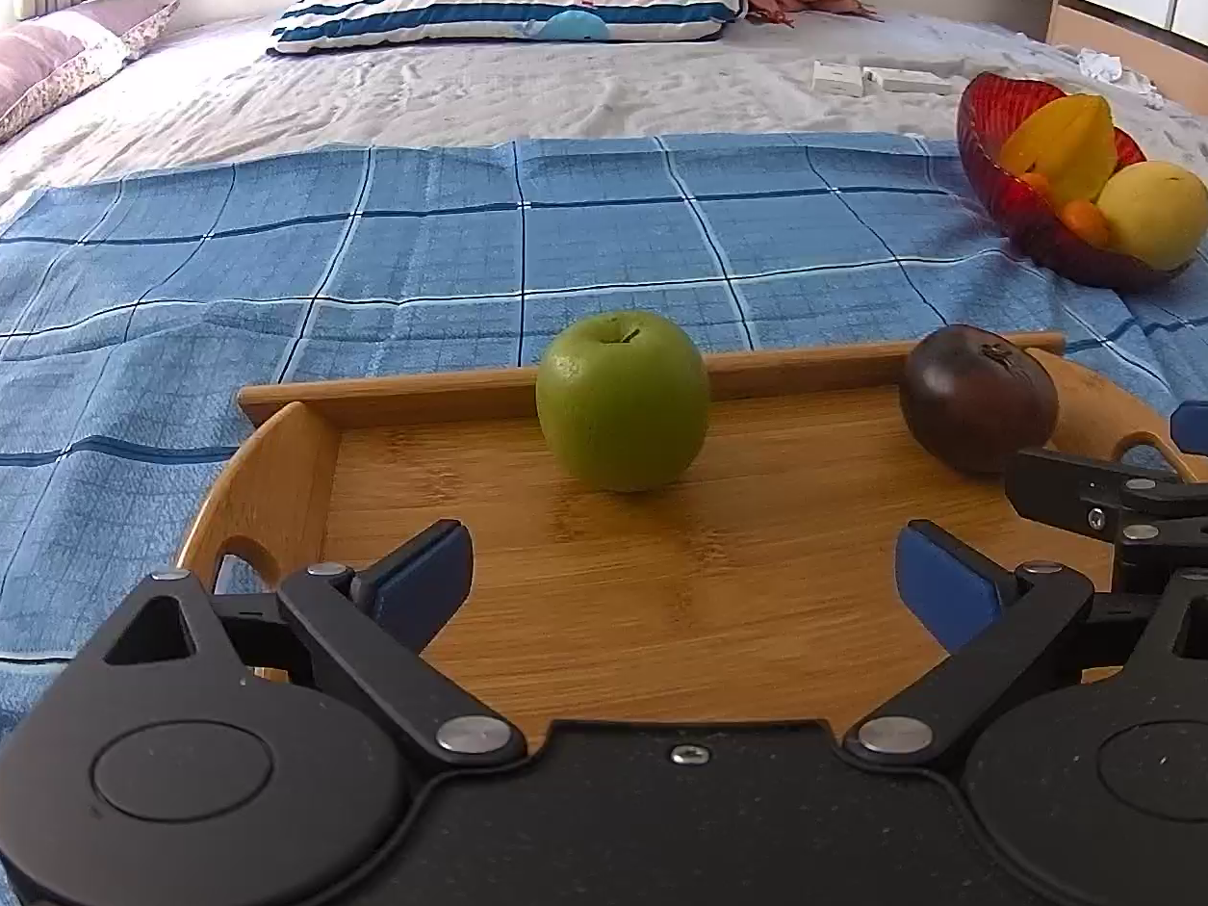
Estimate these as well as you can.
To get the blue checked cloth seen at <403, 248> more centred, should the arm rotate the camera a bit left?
Yes.
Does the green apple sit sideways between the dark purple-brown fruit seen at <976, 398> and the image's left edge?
Yes.
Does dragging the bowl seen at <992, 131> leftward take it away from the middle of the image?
No.
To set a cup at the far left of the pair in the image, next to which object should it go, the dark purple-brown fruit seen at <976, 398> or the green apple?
The green apple.
